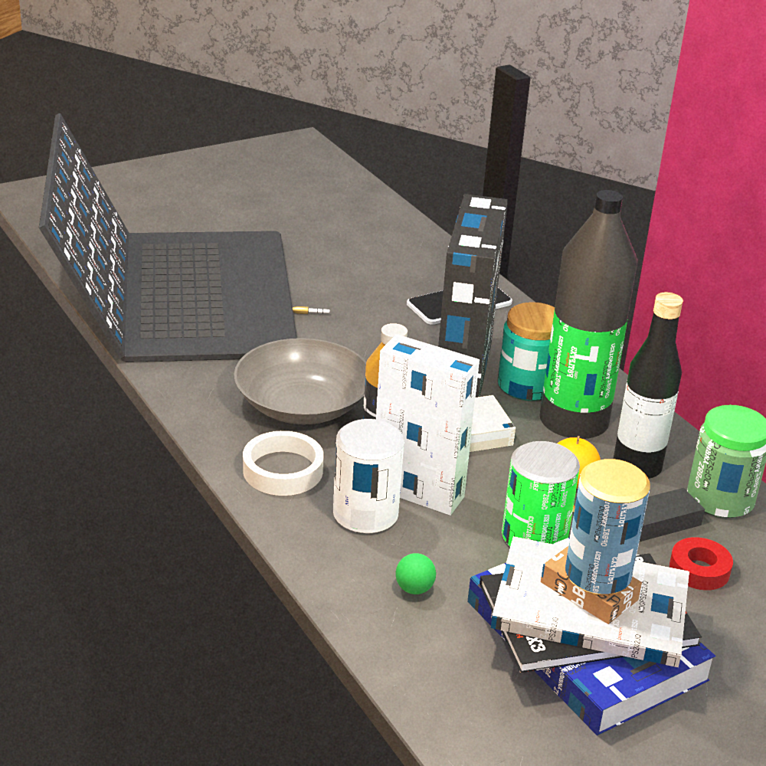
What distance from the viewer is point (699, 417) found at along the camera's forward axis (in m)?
3.146

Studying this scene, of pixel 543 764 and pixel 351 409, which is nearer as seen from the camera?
pixel 543 764

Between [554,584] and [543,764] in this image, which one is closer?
[543,764]

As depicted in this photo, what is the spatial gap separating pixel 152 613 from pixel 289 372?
969mm

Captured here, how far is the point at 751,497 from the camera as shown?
1609 mm

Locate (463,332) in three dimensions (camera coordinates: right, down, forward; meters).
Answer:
(0.099, -0.062, 1.716)

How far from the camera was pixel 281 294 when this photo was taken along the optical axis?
1.970 m

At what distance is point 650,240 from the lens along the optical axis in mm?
3144

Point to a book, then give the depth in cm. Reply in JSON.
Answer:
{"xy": [576, 626], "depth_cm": 136.6}

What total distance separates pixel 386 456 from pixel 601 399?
0.339 metres

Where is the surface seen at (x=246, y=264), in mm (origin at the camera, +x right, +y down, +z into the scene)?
(-198, -172, 2036)

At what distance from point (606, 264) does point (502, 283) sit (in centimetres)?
45.6

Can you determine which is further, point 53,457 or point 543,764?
point 53,457

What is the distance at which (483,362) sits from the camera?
177.0cm

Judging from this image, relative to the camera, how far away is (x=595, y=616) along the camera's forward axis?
54.24 inches

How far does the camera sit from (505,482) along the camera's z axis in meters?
1.656

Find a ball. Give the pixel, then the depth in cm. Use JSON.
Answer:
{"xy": [415, 574], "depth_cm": 145.8}

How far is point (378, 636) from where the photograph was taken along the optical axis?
4.685 feet

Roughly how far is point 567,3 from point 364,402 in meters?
2.739
